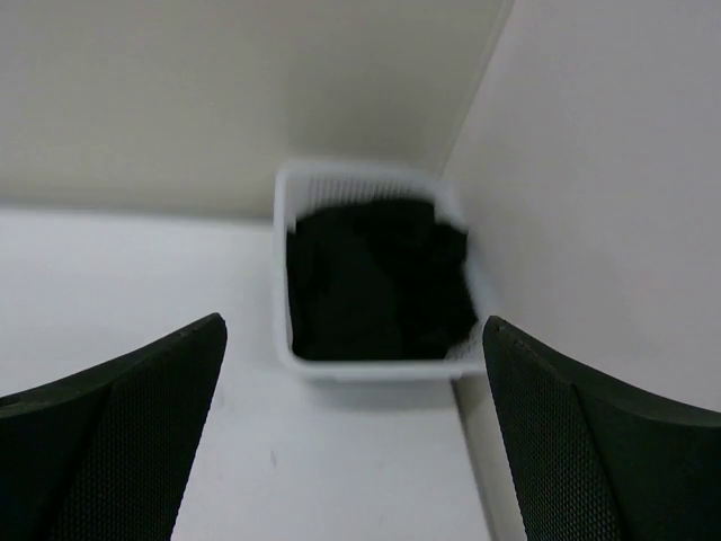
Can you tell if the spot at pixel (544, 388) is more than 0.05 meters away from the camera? yes
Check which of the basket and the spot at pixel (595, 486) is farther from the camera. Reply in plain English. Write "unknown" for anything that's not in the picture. In terms of distance to the camera, between the basket and the spot at pixel (595, 486) the larger belongs to the basket.
